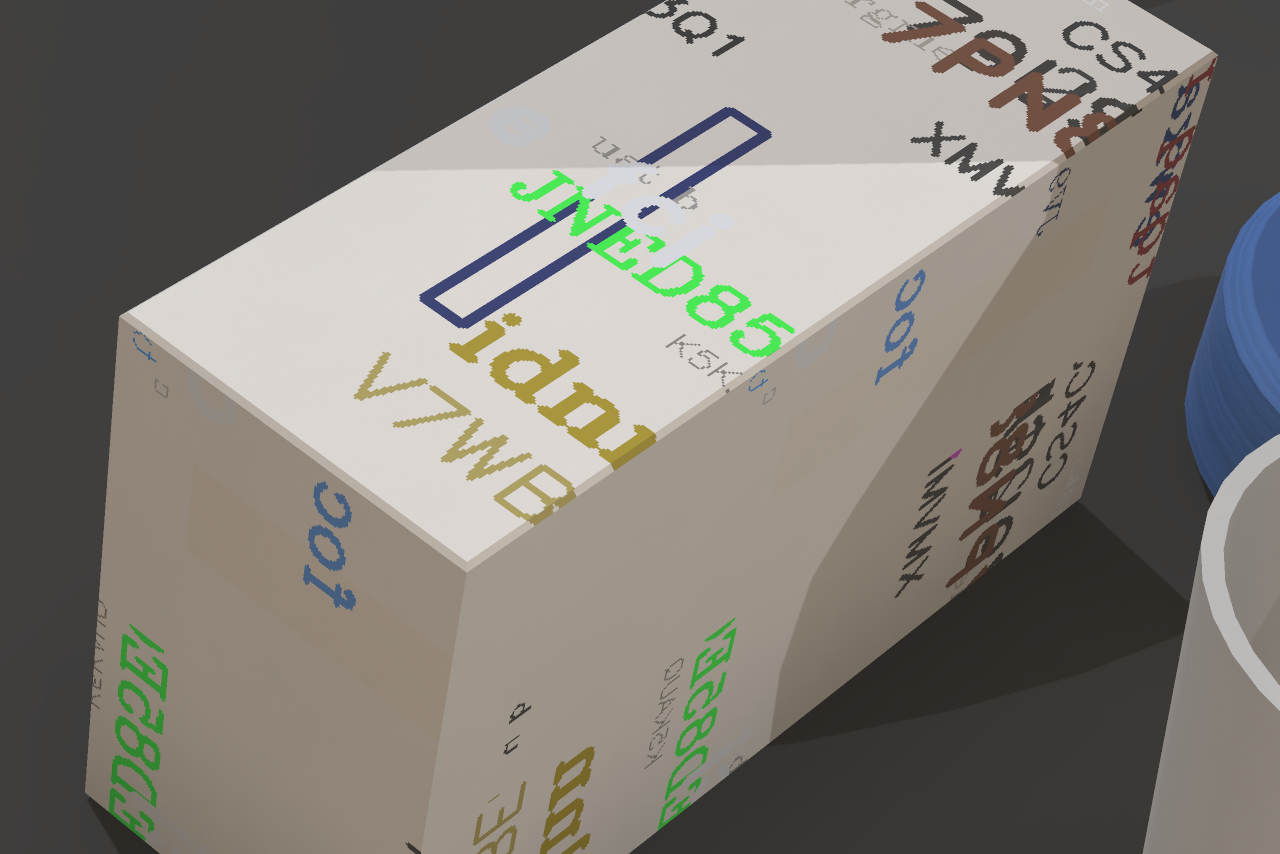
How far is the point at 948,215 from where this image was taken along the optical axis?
54.5cm

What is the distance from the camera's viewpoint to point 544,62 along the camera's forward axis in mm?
719

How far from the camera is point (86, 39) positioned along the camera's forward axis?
0.703 metres

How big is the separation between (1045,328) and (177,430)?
0.152 meters

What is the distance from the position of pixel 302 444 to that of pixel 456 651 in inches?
1.31

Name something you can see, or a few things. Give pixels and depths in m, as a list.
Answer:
- box (620,420): 0.503 m

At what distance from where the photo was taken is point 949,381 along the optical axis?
572 millimetres

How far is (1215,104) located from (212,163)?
0.199m

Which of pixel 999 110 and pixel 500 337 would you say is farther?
pixel 999 110

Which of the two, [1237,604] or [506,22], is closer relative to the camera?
[1237,604]

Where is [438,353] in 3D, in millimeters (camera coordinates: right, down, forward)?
(-27, -10, 507)

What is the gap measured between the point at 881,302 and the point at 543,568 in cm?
7.1

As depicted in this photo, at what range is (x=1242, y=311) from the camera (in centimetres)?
64.1

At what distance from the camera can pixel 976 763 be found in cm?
60.1

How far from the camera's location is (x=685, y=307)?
52.2 centimetres

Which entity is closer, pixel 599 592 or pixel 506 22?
pixel 599 592

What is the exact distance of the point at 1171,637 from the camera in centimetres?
62.8

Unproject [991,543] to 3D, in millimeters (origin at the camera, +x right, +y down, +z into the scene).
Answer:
(58, 19, 626)
